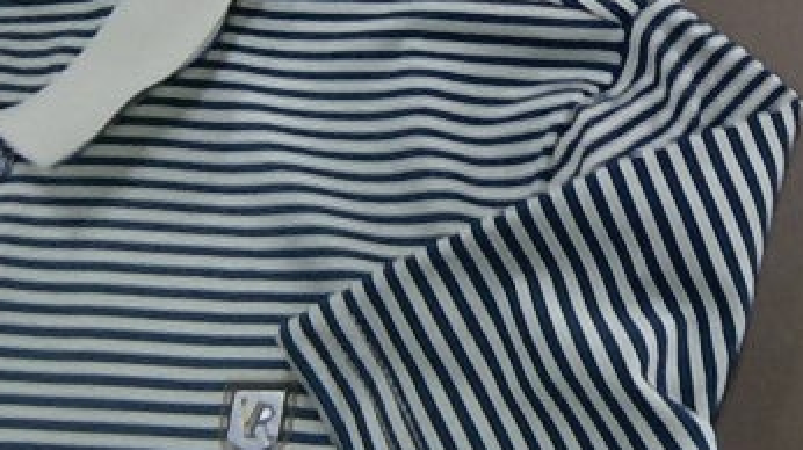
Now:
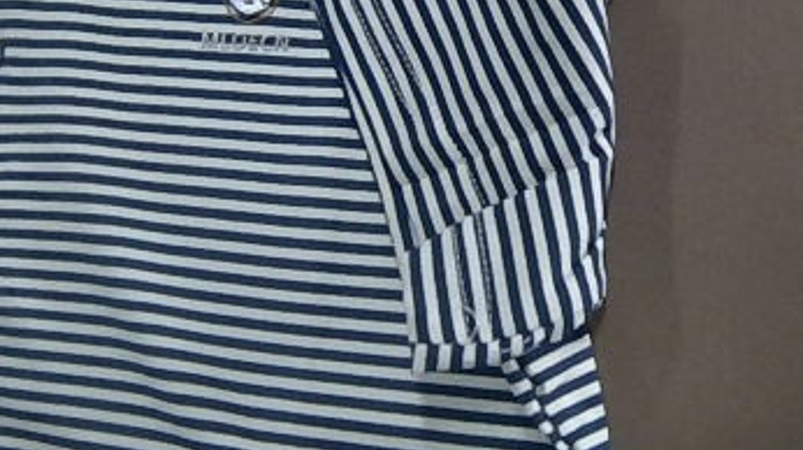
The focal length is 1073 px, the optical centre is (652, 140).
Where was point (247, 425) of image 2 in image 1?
out of view
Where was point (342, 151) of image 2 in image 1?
out of view
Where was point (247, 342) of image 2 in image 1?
out of view
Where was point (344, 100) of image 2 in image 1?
out of view
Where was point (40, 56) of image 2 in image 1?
out of view
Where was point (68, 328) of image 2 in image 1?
out of view
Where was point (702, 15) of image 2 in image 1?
out of view
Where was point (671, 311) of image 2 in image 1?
out of view
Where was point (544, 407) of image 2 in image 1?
out of view
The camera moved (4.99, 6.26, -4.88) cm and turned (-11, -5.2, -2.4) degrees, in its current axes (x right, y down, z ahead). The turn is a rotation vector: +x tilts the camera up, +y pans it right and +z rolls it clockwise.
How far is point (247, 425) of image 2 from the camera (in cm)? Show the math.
Same point in image 1: out of view, so can't triangulate
Depth ~ 31.3 cm
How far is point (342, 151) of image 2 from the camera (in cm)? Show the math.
Same point in image 1: out of view, so can't triangulate
Depth ~ 32.6 cm
